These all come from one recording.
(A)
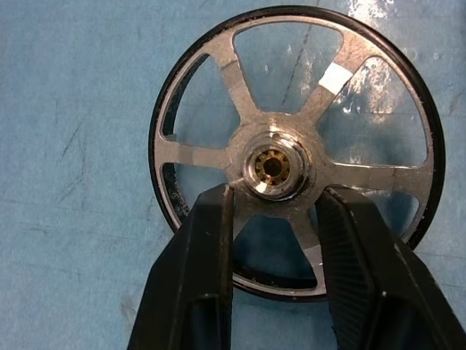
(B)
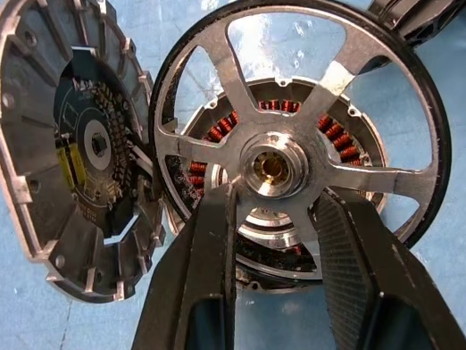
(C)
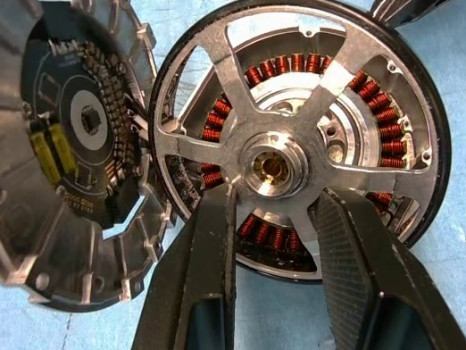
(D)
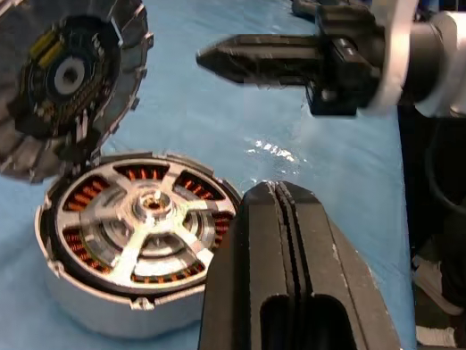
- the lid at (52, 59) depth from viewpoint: 13.7 cm
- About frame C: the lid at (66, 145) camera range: 9.1 cm
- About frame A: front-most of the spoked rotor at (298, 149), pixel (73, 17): the spoked rotor at (298, 149)
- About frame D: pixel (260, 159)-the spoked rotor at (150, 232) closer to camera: the spoked rotor at (150, 232)
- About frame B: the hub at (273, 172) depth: 9.7 cm
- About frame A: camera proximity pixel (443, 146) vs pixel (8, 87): pixel (443, 146)
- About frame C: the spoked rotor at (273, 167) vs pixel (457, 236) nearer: the spoked rotor at (273, 167)
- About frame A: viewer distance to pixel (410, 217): 11.1 cm
